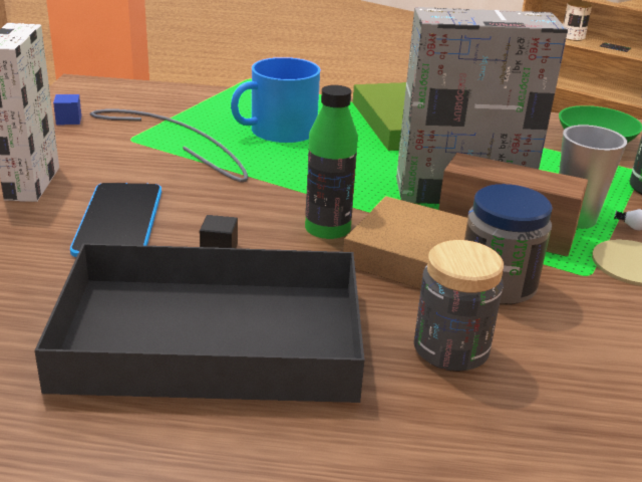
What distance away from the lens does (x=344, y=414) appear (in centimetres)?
63.8

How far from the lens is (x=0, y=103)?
2.778 feet

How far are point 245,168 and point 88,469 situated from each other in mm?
505

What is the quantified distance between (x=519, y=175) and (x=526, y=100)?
86 millimetres

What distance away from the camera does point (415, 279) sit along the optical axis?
31.18 inches

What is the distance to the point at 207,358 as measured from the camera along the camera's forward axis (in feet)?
2.048

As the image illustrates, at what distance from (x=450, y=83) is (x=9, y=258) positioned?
1.616 feet

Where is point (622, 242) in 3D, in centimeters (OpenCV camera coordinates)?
(32.7, 0.2, 88.5)

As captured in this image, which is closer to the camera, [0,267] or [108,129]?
[0,267]

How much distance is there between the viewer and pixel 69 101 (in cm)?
108.4

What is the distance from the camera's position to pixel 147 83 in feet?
4.086

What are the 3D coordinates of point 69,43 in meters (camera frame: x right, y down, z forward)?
(-0.669, -0.524, 2.146)

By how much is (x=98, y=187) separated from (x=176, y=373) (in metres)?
0.367

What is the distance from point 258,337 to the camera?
71.0 cm

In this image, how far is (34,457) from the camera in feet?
1.909

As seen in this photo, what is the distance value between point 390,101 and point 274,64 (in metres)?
0.172

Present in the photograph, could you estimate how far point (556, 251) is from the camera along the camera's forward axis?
0.861 metres

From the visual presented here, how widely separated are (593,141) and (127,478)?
626 millimetres

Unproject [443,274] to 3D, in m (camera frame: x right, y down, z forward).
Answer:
(0.098, 0.027, 0.646)
